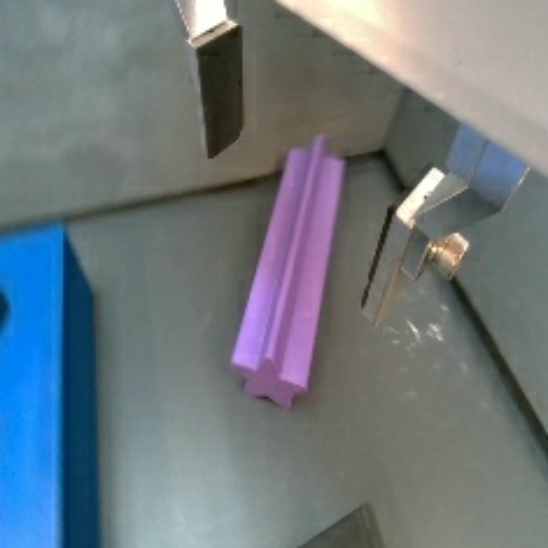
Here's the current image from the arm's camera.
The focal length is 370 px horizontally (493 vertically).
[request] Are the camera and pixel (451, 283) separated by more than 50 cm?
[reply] No
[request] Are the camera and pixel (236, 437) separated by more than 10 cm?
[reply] Yes
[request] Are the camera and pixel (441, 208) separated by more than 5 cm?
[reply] Yes
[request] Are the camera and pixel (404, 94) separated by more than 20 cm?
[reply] Yes
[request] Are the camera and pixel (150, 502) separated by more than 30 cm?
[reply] No
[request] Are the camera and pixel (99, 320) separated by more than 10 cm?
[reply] Yes
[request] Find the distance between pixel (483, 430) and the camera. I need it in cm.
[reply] 21.6
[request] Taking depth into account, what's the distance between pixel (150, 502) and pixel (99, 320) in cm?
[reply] 9.9
